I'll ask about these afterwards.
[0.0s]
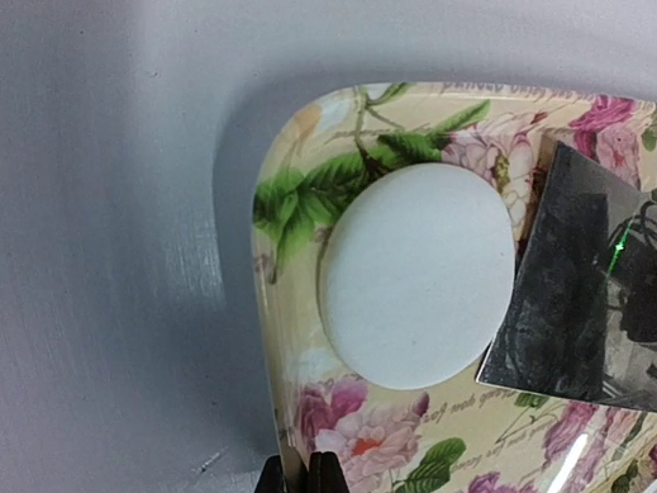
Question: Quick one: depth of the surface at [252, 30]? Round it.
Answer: 8 cm.

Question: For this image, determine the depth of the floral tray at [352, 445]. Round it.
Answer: 10 cm.

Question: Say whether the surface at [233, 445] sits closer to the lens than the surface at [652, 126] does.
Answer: Yes.

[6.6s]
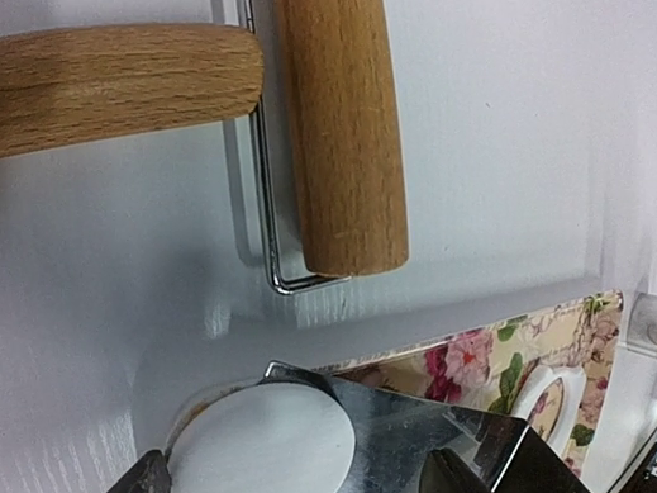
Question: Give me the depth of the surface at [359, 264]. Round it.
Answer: 11 cm.

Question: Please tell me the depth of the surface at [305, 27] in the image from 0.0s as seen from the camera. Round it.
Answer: 8 cm.

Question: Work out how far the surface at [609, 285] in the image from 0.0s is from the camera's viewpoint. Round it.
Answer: 13 cm.

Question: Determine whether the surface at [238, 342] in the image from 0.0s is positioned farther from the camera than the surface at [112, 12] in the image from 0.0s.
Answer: Yes.

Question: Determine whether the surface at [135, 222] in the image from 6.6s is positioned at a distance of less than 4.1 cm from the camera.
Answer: No.

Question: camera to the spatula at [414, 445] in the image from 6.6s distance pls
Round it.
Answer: 14 cm.

